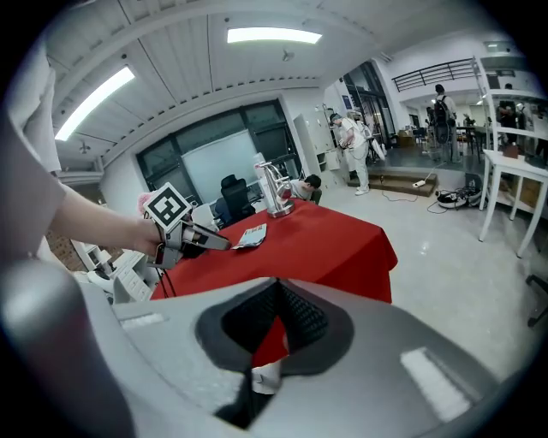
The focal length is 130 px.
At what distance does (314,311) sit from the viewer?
0.215 ft

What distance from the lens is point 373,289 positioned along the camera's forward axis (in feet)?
0.968

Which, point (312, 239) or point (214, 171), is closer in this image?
point (312, 239)

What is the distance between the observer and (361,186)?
2208mm

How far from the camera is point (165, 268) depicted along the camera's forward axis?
215mm

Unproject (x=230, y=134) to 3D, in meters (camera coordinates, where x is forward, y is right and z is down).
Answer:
(2.576, -1.053, -1.855)

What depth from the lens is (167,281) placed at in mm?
415

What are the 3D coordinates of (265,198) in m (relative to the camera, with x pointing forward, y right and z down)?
(2.563, -0.224, -0.363)

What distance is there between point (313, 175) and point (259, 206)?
1.512m

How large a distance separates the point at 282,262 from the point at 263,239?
0.155 meters

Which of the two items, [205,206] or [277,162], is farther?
[277,162]

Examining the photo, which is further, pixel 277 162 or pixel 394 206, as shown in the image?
pixel 277 162

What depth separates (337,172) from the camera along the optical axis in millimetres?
2764

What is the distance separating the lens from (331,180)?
2.780 metres

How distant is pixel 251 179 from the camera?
2952 millimetres

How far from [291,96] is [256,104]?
0.857 metres

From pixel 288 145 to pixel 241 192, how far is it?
193.3 cm

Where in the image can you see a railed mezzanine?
(437, 72)
